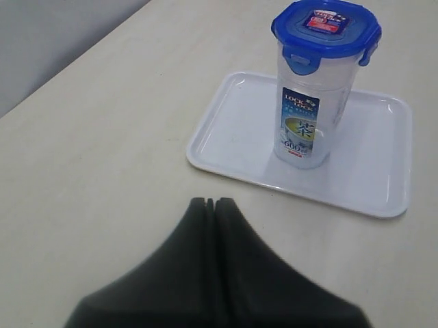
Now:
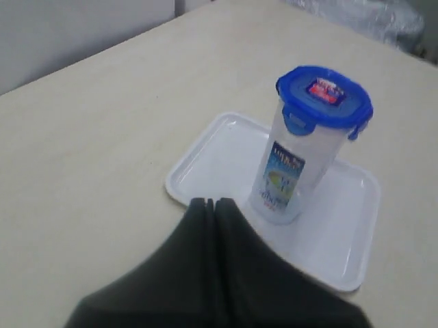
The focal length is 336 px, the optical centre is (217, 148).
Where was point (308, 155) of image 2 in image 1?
[321, 92]
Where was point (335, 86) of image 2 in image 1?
[334, 14]
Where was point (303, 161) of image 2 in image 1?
[317, 100]
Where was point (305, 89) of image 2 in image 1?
[303, 25]
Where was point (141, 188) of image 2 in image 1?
[166, 165]
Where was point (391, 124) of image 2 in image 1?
[409, 39]
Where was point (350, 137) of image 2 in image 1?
[361, 63]
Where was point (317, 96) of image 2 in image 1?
[317, 29]
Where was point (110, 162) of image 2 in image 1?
[131, 148]
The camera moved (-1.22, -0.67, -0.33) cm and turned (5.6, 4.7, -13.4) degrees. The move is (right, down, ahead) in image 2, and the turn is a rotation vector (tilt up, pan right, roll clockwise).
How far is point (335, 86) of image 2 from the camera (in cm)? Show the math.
Same point in image 1: (334, 14)
Lens distortion: small
With the camera's turn undone = (334, 14) rotated by (-5.6, -4.7, 13.4) degrees = (324, 79)
Parallax in x = 324 - 335 = -11 px
Pixels from centre = 324 - 217 = 107 px
Depth = (focal length * move right - pixels from centre * move ahead) / parallax = (336 * (-1.22) - 107 * (-0.33)) / (-11) = (-409.92 - (-35.31)) / (-11) = -374.61 / (-11) = 34.1 cm
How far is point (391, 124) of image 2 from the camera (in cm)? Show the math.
Same point in image 1: (409, 39)
Lens distortion: small
With the camera's turn undone = (409, 39) rotated by (-5.6, -4.7, 13.4) degrees = (386, 119)
Parallax in x = 386 - 391 = -5 px, too small to triangulate
Estimated depth ≈ 59.3 cm
